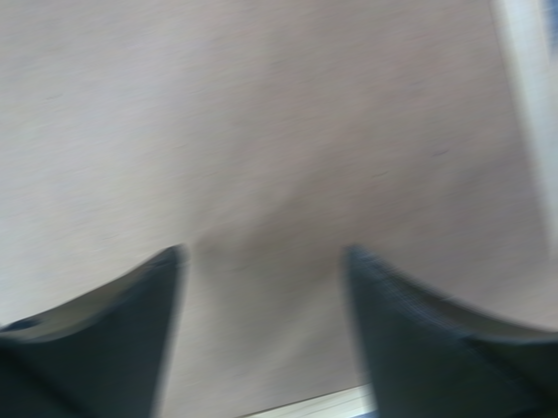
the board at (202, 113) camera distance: 6 inches
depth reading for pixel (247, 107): 6 inches
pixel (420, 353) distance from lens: 3 inches
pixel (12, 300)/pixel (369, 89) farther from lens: Pixel (12, 300)
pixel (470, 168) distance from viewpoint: 6 inches
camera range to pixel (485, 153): 6 inches
